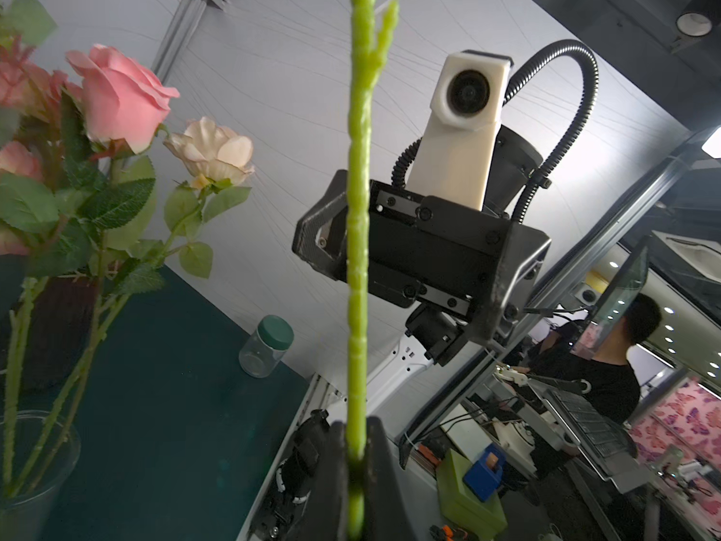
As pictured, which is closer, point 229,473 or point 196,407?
point 229,473

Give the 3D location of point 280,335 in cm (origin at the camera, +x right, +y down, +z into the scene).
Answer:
(-17.4, 13.0, 69.3)

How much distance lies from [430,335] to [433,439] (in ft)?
1.583

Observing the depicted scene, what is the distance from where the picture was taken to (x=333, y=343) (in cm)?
83.2

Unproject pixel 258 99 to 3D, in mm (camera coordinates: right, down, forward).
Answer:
(-240, -377, 737)

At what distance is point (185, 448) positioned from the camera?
501mm

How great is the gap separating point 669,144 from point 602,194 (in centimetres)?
14.3

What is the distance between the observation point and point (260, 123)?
74.7cm

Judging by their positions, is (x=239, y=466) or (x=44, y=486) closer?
(x=44, y=486)

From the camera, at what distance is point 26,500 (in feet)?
0.709

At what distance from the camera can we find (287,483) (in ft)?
1.792

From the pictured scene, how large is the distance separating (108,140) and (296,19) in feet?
2.217

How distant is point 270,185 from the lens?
0.771 metres

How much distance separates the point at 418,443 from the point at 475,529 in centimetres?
19.9

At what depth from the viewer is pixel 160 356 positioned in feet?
1.933

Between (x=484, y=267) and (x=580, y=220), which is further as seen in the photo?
(x=580, y=220)

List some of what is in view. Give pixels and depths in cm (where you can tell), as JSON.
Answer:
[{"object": "green lid", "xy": [275, 330], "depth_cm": 69.4}, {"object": "long green stem", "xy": [356, 230]}, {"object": "clear vase", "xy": [19, 459]}]

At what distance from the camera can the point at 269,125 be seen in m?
0.745
